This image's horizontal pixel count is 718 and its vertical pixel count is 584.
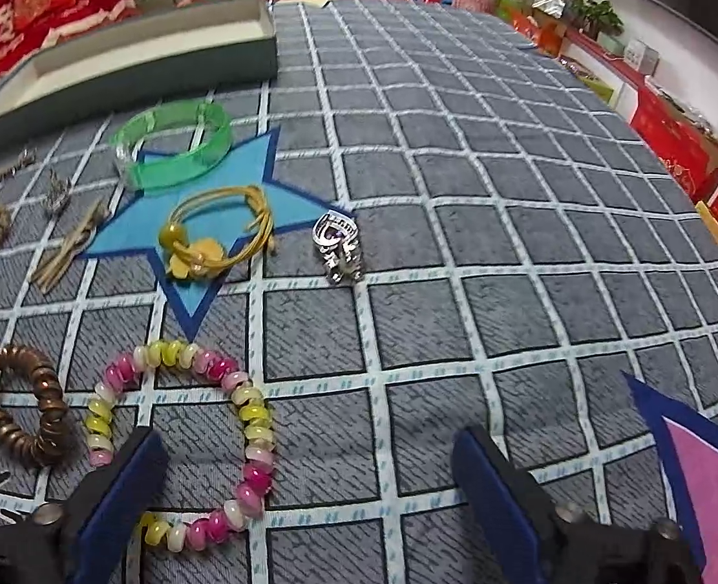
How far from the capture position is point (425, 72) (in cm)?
28.6

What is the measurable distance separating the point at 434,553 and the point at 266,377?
7.8 centimetres

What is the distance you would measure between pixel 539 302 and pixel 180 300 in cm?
14.5

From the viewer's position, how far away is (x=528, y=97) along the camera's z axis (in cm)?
28.3

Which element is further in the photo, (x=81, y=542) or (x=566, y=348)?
(x=566, y=348)

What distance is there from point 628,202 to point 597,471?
181mm

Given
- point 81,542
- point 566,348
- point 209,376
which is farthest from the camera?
point 566,348

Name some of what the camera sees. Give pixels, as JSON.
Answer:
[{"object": "pink-and-yellow bead bracelet", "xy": [189, 432]}, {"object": "bronze spiral band", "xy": [17, 403]}, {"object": "yellow cord bracelet", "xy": [214, 235]}, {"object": "green bangle", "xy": [172, 141]}, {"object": "silver ring", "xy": [338, 248]}]

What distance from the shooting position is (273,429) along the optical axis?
0.381 ft

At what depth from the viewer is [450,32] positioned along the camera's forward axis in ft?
1.244

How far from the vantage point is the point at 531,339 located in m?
0.143

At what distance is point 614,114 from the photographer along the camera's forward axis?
0.295 meters

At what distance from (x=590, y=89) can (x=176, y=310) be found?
16.77 inches

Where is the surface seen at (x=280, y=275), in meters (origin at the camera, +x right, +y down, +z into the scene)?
(-0.030, -0.006, 0.152)

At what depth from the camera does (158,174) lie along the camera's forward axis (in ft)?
0.589

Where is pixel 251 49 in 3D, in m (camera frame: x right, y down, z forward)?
(-0.069, -0.171, 0.234)

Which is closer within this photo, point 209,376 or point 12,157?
point 209,376

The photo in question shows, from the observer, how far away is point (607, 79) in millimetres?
1457
